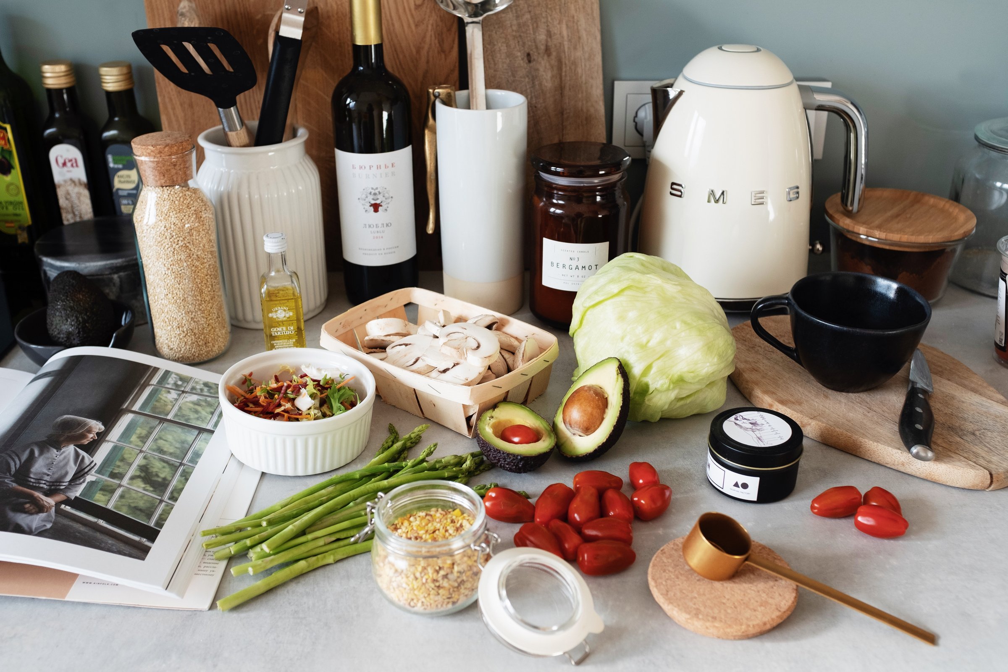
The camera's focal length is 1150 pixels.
Which one is deeper in the image, the brass scoop or the wooden punnet basket?
wooden punnet basket
I'd like the real length of the glass jar with quinoa at (179, 252), please. Measure in cm. Number only.
19.4
How wide does the hand have to open to take the glass jar with quinoa at (179, 252), in cm? Number only.
6.5
